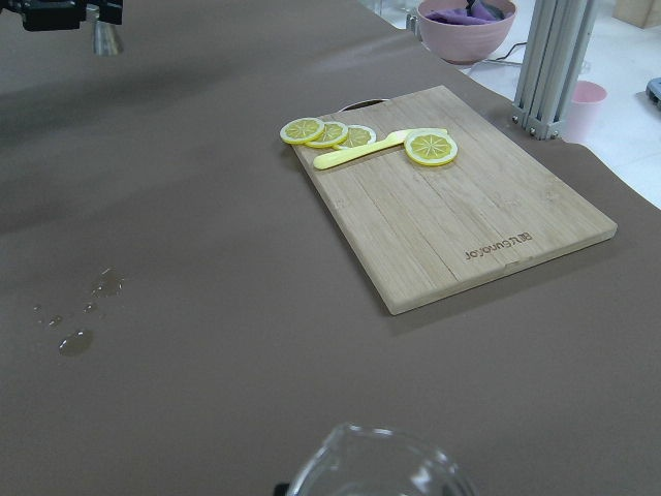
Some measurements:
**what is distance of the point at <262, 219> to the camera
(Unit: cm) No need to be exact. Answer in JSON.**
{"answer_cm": 52}

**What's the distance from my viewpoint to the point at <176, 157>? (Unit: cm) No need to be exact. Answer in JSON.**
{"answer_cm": 62}

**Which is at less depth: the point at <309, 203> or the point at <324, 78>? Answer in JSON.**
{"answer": "point at <309, 203>"}

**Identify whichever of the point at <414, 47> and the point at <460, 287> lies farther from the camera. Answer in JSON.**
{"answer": "point at <414, 47>"}

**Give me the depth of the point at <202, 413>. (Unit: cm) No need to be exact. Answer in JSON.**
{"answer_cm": 37}

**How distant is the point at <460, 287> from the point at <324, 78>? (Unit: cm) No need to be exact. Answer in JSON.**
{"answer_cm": 47}

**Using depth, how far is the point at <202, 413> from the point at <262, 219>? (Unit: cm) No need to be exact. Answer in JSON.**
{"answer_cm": 22}

